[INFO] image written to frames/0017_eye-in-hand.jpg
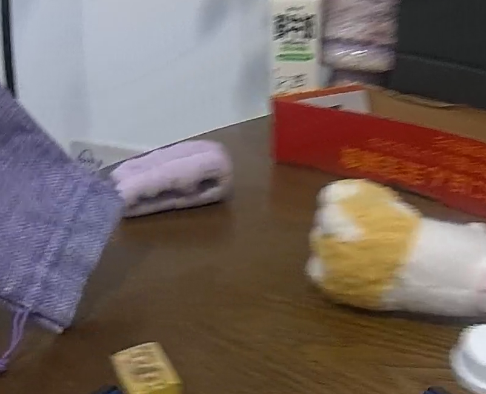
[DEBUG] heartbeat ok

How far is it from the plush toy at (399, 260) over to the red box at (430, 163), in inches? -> 8.0 inches
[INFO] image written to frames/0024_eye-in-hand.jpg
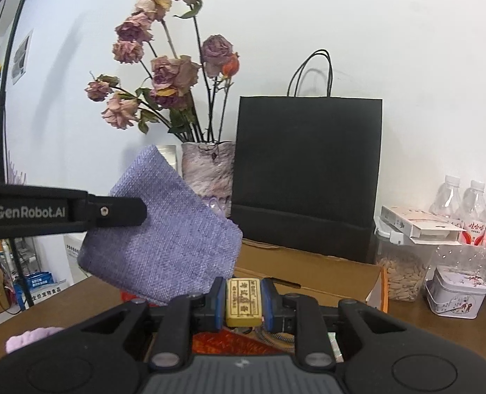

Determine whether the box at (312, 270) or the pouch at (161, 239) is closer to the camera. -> The pouch
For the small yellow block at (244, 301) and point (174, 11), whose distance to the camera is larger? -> Point (174, 11)
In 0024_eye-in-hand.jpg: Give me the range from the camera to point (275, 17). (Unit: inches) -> 18.8 inches
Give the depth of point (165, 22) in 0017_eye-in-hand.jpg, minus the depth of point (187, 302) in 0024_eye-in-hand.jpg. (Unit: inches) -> 34.9 inches
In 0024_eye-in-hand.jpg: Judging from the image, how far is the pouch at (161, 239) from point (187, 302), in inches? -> 3.9 inches
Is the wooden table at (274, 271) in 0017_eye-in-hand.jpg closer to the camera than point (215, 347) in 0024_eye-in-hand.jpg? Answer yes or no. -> No
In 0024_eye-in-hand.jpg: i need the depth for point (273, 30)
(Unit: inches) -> 19.2 inches
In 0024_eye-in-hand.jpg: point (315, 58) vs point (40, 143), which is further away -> Point (40, 143)
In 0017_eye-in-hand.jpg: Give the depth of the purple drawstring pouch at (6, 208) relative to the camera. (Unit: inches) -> 8.3 inches
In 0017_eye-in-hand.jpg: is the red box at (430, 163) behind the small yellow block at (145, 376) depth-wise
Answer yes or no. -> Yes
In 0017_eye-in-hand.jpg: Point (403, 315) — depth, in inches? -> 9.1 inches
